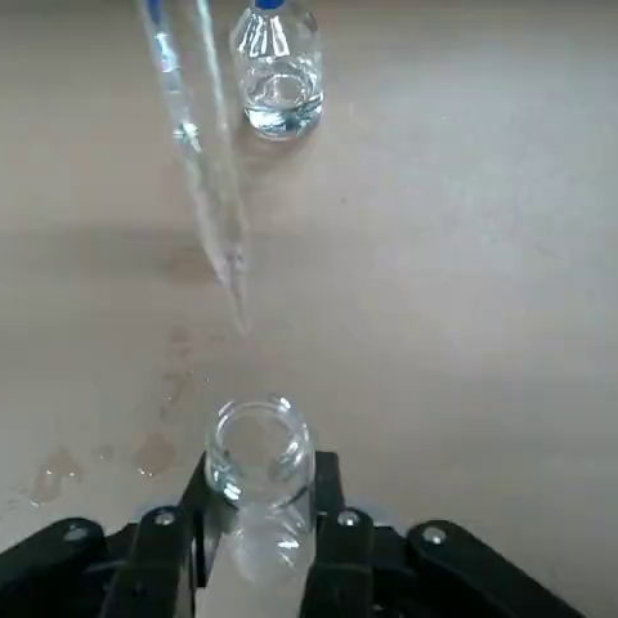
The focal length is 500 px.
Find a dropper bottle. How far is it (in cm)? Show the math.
Pixel: (277, 74)
Edge pixels: (237, 74), (321, 64)
Apparent span = sqrt((321 - 237)^2 + (74 - 64)^2) = 85 px
Physical span: about 5.6 cm
Depth = focal length * physical span / apparent span = 500 * 5.6 / 85 = 32.9 cm
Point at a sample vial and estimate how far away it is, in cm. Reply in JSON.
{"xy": [260, 452], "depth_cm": 13.5}
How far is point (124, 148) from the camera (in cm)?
36.4
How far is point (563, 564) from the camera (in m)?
0.23
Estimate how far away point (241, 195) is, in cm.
33.8
